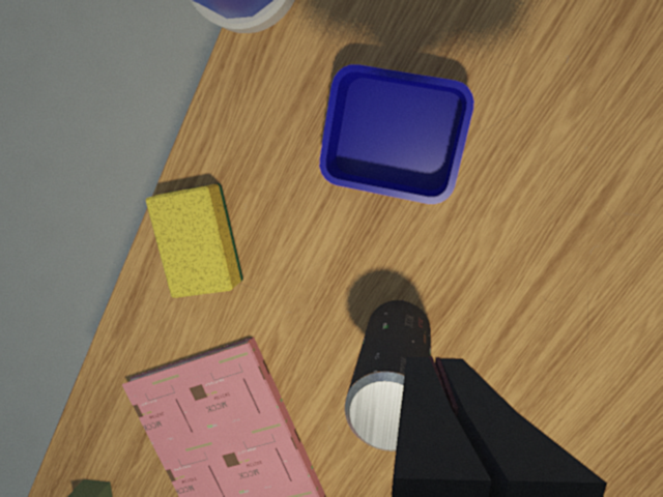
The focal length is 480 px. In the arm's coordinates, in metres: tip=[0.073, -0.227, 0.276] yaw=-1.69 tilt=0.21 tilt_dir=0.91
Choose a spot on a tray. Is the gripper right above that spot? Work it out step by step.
Tray: at (395, 133)
Spot straight below the gripper: (427, 209)
Error right in the picture ≈ -0.028 m
Error up in the picture ≈ 0.059 m
Picture right, in the arm's axes = (cos(yaw), sin(yaw)) = (cos(-1.69), sin(-1.69)) = (-0.119, -0.993)
Picture up, in the arm's axes = (-sin(yaw), cos(yaw)) = (0.993, -0.119)
Move = error right * picture right + error up * picture up = -0.028 * (-0.119, -0.993) + 0.059 * (0.993, -0.119) = (0.062, 0.021) m
New position = tip + move = (0.073, -0.227) + (0.062, 0.021) = (0.135, -0.206) m
Distance to move = sqrt(0.062^2 + 0.021^2) = 0.065 m
Lined up (within 0.02 m)? 0.065 >= 0.02, so no
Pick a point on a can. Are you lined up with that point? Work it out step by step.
Can: at (384, 371)
Spot straight below the gripper: (427, 209)
Error right in the picture ≈ -0.019 m
Error up in the picture ≈ -0.077 m
Picture right, in the arm's axes = (cos(yaw), sin(yaw)) = (cos(-1.69), sin(-1.69)) = (-0.119, -0.993)
Picture up, in the arm's axes = (-sin(yaw), cos(yaw)) = (0.993, -0.119)
Move = error right * picture right + error up * picture up = -0.019 * (-0.119, -0.993) + (-0.077) * (0.993, -0.119) = (-0.074, 0.028) m
New position = tip + move = (0.073, -0.227) + (-0.074, 0.028) = (-0.001, -0.199) m
Distance to move = sqrt((-0.074)^2 + 0.028^2) = 0.079 m
Lined up (within 0.02 m)? 0.079 >= 0.02, so no
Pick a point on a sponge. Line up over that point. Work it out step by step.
Sponge: at (195, 240)
Spot straight below the gripper: (427, 209)
Error right in the picture ≈ -0.185 m
Error up in the picture ≈ -0.030 m
Picture right, in the arm's axes = (cos(yaw), sin(yaw)) = (cos(-1.69), sin(-1.69)) = (-0.119, -0.993)
Picture up, in the arm's axes = (-sin(yaw), cos(yaw)) = (0.993, -0.119)
Move = error right * picture right + error up * picture up = -0.185 * (-0.119, -0.993) + (-0.030) * (0.993, -0.119) = (-0.008, 0.187) m
New position = tip + move = (0.073, -0.227) + (-0.008, 0.187) = (0.065, -0.040) m
Distance to move = sqrt((-0.008)^2 + 0.187^2) = 0.187 m
Already lined up (within 0.02 m)? 0.187 >= 0.02, so no
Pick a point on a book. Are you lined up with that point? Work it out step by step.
Book: at (223, 427)
Spot straight below the gripper: (427, 209)
Error right in the picture ≈ -0.174 m
Error up in the picture ≈ -0.213 m
Picture right, in the arm's axes = (cos(yaw), sin(yaw)) = (cos(-1.69), sin(-1.69)) = (-0.119, -0.993)
Picture up, in the arm's axes = (-sin(yaw), cos(yaw)) = (0.993, -0.119)
Move = error right * picture right + error up * picture up = -0.174 * (-0.119, -0.993) + (-0.213) * (0.993, -0.119) = (-0.191, 0.198) m
New position = tip + move = (0.073, -0.227) + (-0.191, 0.198) = (-0.118, -0.029) m
Distance to move = sqrt((-0.191)^2 + 0.198^2) = 0.275 m
Lined up (within 0.02 m)? 0.275 >= 0.02, so no
